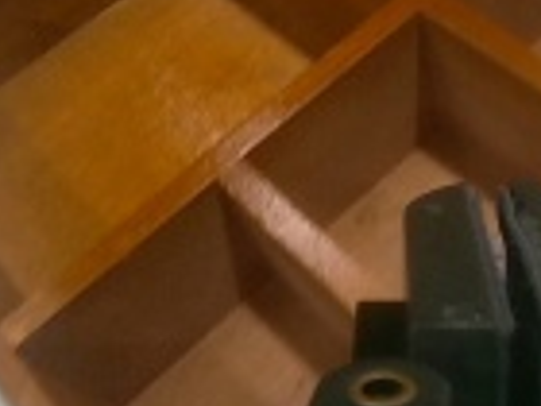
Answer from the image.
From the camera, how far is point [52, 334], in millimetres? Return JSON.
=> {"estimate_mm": 188}
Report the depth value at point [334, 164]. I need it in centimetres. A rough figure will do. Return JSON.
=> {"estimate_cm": 22}
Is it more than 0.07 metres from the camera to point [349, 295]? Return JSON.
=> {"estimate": true}
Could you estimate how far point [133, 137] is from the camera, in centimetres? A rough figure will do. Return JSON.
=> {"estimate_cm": 27}
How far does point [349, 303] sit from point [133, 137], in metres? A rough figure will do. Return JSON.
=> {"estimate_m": 0.13}
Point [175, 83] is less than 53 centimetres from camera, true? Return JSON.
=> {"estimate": true}
